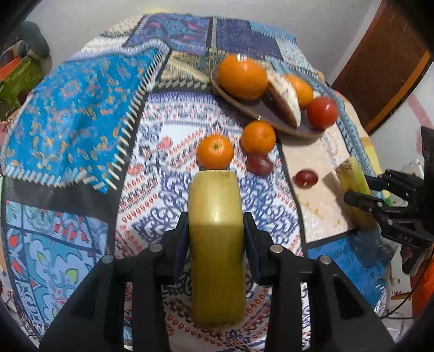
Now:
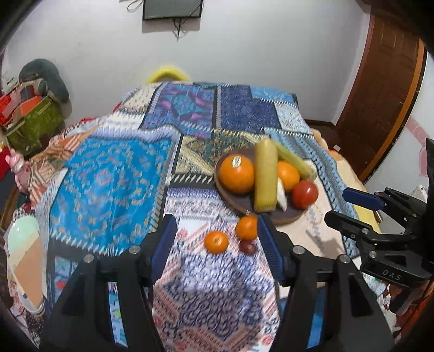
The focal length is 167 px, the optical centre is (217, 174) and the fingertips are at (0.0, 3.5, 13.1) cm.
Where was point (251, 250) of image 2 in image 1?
[266, 168]
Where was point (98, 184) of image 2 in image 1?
[62, 96]
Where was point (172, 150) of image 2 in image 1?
[159, 59]
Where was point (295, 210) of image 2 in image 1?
[311, 130]
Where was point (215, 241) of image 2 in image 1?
[215, 147]
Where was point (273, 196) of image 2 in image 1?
[287, 104]
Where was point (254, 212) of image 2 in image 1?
[266, 118]
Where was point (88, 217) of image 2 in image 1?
[45, 138]
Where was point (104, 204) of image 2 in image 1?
[65, 119]
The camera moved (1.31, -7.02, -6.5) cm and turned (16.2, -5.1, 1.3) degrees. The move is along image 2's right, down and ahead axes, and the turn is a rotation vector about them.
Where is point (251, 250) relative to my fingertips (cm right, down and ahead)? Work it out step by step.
In image 1: (266, 168)
Lens distortion: too large to triangulate
Depth ≈ 21.2 cm
Right of the camera ≈ 4.8 cm
Down from the camera ≈ 10.6 cm
From the fingertips = (right, down, depth) − fingertips = (4.8, 10.6, 21.2) − (0.0, 3.5, 13.1) = (4.8, 7.1, 8.1) cm
Between the fingers? no
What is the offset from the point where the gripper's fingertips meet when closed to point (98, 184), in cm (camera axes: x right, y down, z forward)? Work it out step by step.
In image 1: (62, 96)
Lens distortion: too large to triangulate
Depth ≈ 22.8 cm
Right of the camera ≈ -20.0 cm
Down from the camera ≈ 1.6 cm
From the fingertips = (right, down, depth) − fingertips = (-20.0, 1.6, 22.8) − (0.0, 3.5, 13.1) = (-20.0, -1.9, 9.7) cm
Between the fingers? no
